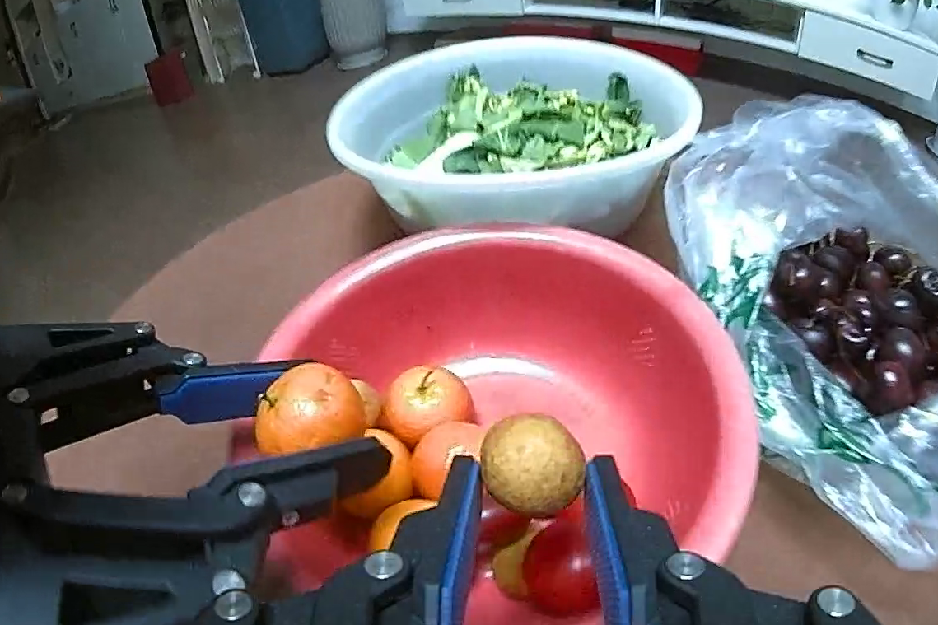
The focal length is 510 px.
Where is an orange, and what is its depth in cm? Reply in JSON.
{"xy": [444, 442], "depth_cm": 18.6}
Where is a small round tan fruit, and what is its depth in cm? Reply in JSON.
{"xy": [530, 457], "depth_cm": 11.4}
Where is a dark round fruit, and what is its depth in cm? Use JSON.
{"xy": [888, 257], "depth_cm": 26.7}
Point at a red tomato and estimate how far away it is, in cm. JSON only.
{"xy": [558, 565], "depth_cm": 14.6}
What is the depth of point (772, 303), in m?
0.236
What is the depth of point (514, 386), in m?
0.242
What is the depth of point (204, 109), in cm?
189.8
